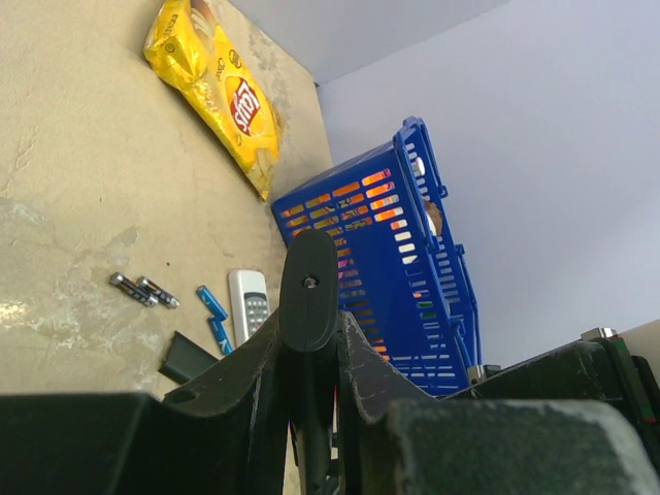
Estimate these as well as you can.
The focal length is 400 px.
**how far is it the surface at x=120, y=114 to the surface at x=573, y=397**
~39.8 centimetres.

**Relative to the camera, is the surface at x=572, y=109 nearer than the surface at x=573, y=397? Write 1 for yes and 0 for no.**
0

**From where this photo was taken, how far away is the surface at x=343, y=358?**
~10.1 centimetres.

